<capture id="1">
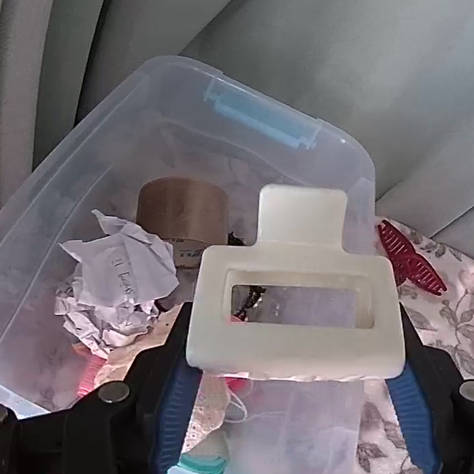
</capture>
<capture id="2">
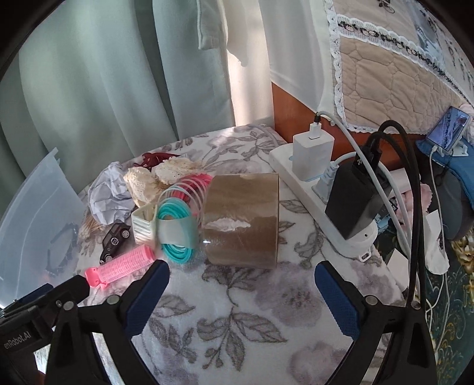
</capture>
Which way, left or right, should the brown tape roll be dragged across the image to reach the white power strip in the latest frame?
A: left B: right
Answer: B
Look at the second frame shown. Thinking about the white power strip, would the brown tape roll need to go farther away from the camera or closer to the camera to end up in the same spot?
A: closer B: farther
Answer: B
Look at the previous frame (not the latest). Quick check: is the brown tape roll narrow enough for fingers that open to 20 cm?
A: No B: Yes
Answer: B
